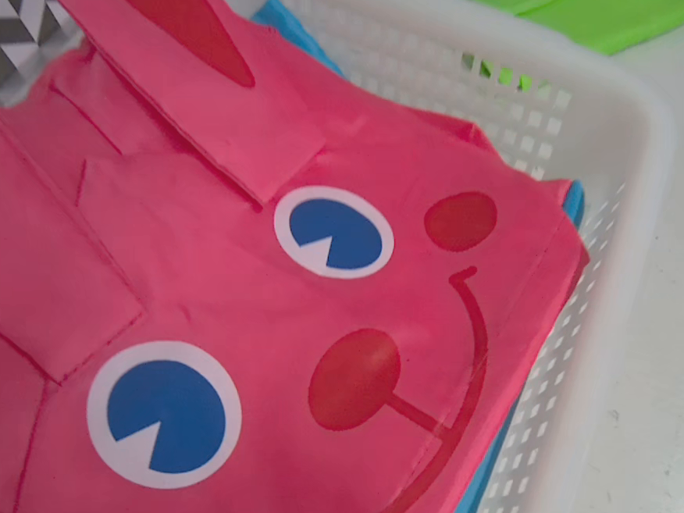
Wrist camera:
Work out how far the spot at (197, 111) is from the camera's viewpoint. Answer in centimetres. ~22.2 centimeters
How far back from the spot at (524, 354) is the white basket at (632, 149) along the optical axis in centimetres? ~4.5 centimeters
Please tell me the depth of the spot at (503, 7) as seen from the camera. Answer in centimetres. ~38.8 centimeters
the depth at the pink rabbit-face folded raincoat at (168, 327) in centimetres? ~19.4 centimeters
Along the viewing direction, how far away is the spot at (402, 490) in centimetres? ~16.9 centimeters
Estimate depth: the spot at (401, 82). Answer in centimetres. ~30.7 centimeters
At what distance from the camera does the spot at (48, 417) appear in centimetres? ~17.5 centimeters
